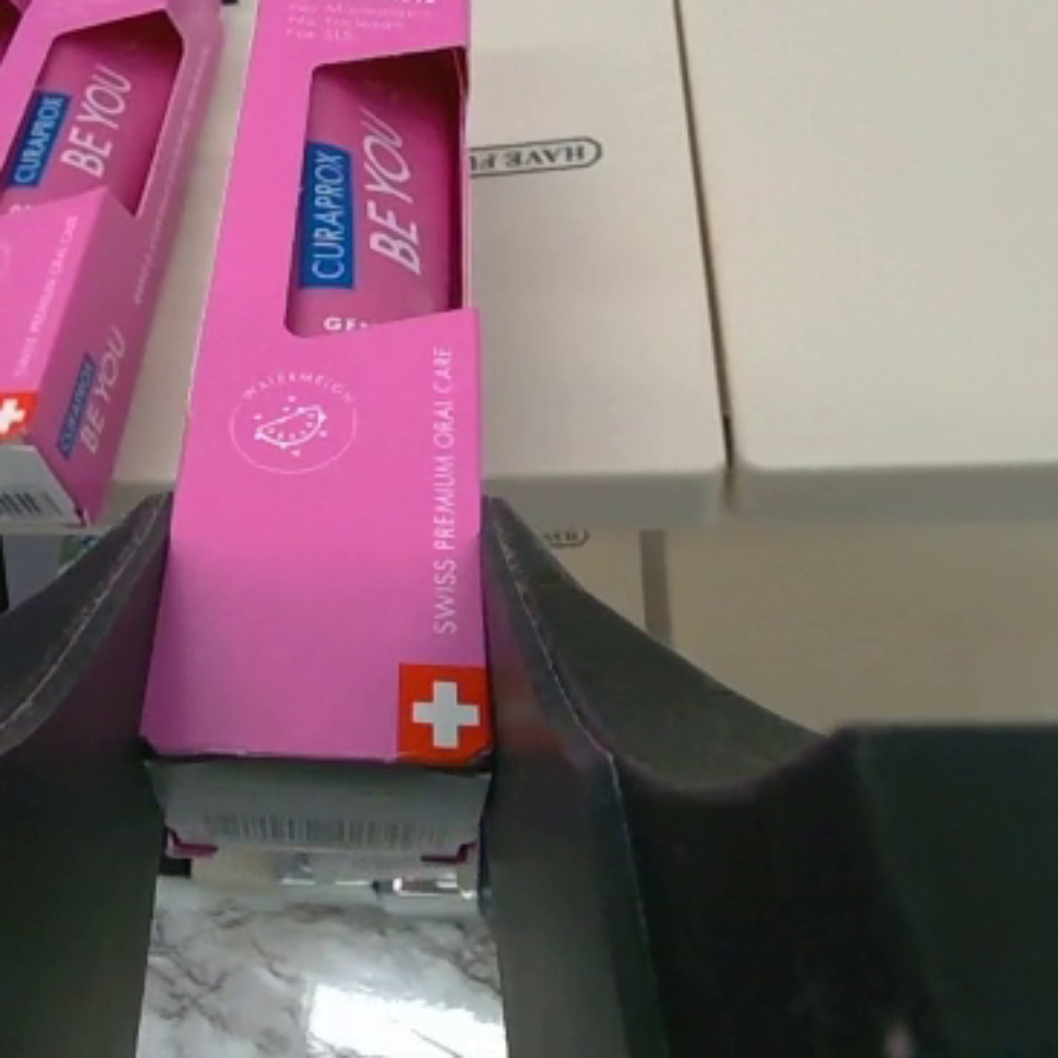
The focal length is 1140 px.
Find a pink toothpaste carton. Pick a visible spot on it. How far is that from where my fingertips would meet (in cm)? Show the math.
Where the fingertips would meet: pixel (334, 521), depth ≈ 14.9 cm
Pink toothpaste carton: pixel (322, 695), depth ≈ 11.9 cm
Ahead = object depth - fingertip depth = 11.9 - 14.9 = -3.0 cm
Right of the fingertips ≈ 0.0 cm
Down from the fingertips ≈ 1.5 cm
Total distance = √(ahead² + right² + down²) = √((-3.0)² + 0.0² + 1.5²) = 3.4 cm
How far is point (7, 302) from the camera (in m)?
0.215
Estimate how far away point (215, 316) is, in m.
0.154
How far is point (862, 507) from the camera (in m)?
0.211
